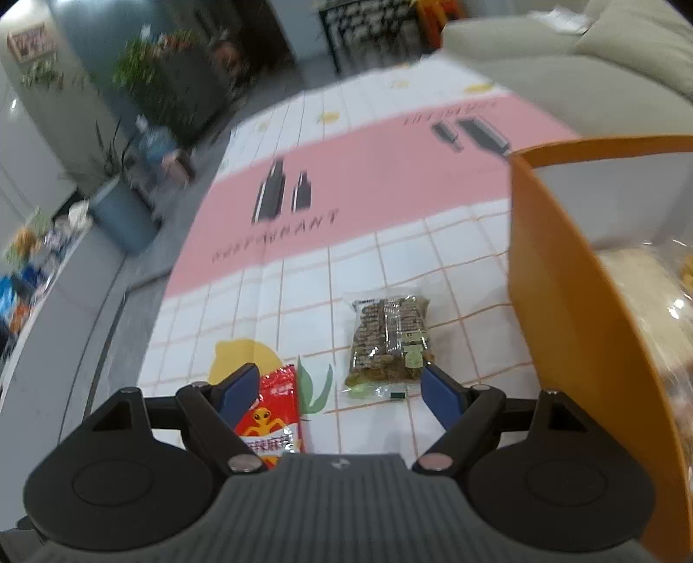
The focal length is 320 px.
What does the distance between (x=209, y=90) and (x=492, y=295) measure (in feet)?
12.01

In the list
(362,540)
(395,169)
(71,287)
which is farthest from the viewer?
(71,287)

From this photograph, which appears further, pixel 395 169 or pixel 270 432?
pixel 395 169

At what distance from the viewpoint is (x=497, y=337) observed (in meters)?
0.20

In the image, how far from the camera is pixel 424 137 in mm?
400

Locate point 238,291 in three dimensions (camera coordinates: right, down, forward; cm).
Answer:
(-10.5, -0.1, 31.6)

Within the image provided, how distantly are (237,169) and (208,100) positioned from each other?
9.909 ft

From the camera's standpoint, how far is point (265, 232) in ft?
1.21

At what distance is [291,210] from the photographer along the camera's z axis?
1.244ft

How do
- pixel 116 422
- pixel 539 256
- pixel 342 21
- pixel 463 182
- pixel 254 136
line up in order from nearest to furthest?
pixel 116 422 < pixel 539 256 < pixel 463 182 < pixel 254 136 < pixel 342 21

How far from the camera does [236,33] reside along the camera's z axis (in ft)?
12.44

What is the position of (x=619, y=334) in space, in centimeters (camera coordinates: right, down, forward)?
(9.3, 1.4, 7.9)

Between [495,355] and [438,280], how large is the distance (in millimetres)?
77

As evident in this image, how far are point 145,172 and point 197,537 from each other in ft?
9.05

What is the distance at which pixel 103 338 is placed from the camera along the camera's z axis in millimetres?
1092

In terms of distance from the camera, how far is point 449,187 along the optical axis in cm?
31.3

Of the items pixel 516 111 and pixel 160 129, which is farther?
pixel 160 129

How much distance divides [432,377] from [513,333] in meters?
0.12

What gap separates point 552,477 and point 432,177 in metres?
0.34

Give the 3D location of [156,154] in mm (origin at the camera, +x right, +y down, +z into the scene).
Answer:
(-1386, -1026, 1969)

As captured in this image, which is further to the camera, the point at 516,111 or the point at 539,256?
the point at 516,111

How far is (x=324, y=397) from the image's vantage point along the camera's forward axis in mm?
215

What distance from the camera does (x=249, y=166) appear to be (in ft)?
1.74
